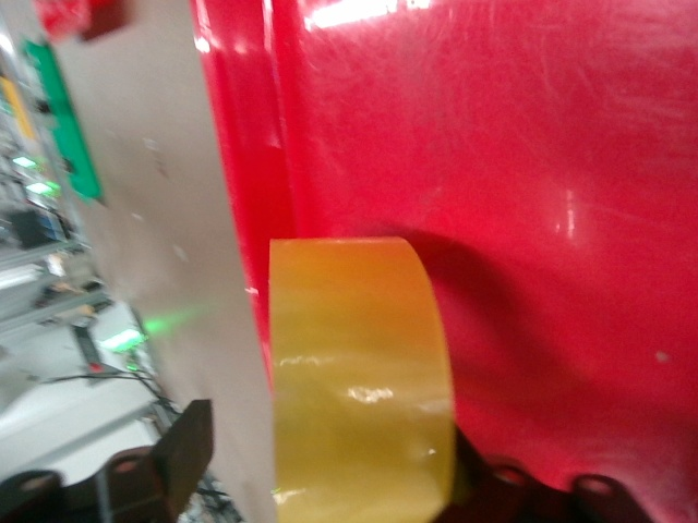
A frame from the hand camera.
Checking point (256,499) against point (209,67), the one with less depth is point (209,67).
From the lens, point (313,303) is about 4.8in away.
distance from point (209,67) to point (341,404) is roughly 7.1in
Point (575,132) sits 4.4in from the camera.
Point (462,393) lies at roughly 7.2in from the camera.
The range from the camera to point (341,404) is 4.3in.
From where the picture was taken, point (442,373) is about 4.5in away.
